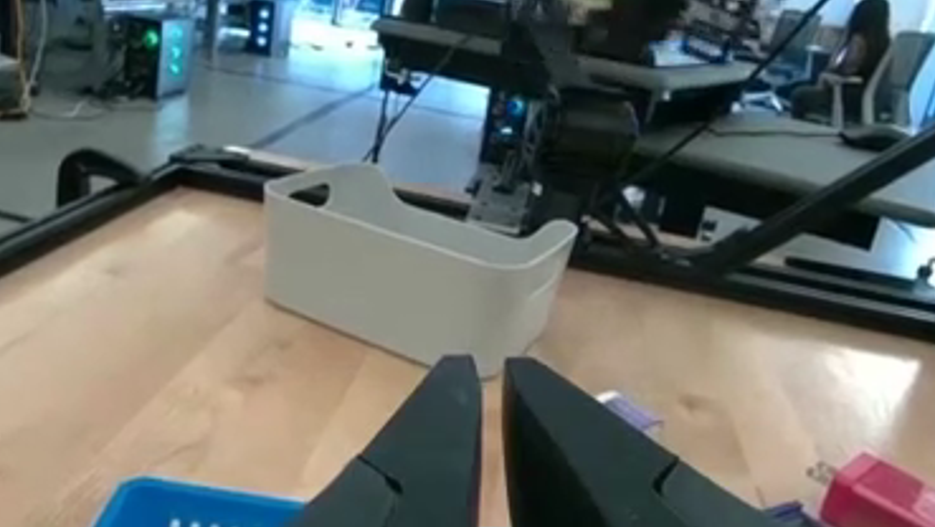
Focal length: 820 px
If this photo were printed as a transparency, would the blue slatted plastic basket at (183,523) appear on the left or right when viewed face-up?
left
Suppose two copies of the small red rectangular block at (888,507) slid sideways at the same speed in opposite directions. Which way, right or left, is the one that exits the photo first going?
right
